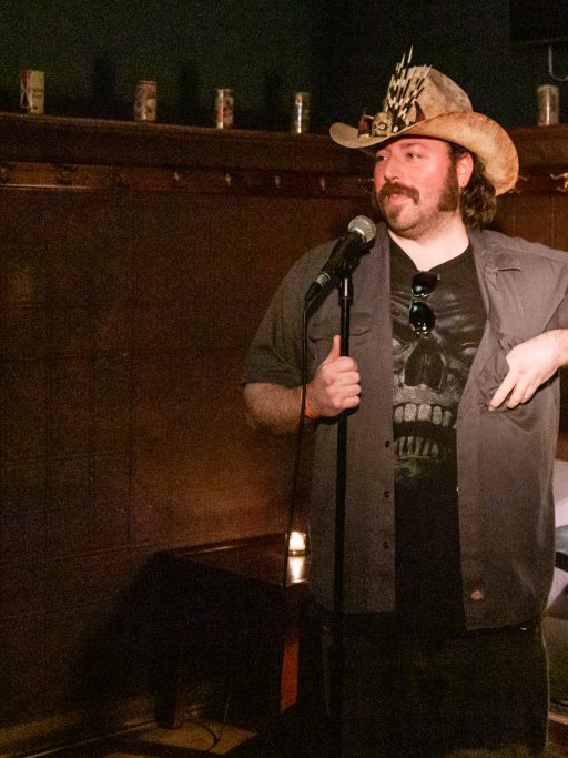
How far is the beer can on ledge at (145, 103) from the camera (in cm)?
430.1
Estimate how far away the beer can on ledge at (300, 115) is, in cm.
472.7
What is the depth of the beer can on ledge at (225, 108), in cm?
449.6
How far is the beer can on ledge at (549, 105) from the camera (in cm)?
450.0
